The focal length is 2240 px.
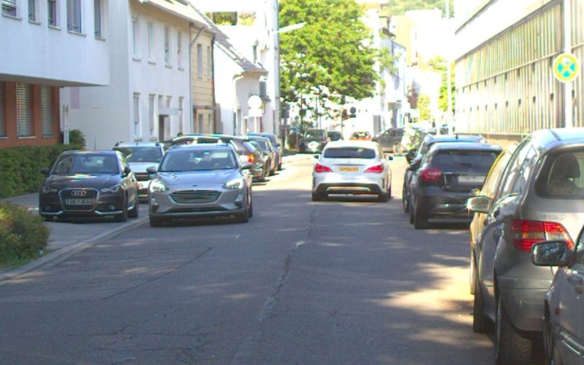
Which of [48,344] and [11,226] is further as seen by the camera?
[11,226]

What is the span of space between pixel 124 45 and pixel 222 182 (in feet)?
99.4

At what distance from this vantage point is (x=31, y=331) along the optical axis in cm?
1774

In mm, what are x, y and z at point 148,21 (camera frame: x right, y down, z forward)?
(-4847, -5396, 75489)

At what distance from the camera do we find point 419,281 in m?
23.4

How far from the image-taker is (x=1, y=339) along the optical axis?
1717 cm

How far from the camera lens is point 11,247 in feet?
95.6

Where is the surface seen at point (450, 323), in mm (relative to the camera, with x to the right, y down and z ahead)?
(1276, 1129, 18088)

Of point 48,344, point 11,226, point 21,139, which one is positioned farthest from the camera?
point 21,139

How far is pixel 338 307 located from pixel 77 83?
166ft

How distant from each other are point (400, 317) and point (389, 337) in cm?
201

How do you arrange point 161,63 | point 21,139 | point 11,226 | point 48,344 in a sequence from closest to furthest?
point 48,344 < point 11,226 < point 21,139 < point 161,63

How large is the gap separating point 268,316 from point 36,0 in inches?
1522

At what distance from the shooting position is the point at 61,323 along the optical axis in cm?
1837

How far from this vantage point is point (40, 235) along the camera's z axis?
3058cm

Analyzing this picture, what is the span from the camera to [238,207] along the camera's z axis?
132ft

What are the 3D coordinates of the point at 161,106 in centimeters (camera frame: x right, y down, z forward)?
(-457, -266, 7844)

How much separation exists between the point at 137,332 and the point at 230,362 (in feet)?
8.76

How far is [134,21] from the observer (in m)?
75.5

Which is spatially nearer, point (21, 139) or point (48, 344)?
point (48, 344)

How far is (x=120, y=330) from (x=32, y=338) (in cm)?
74

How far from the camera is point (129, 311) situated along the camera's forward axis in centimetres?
1963
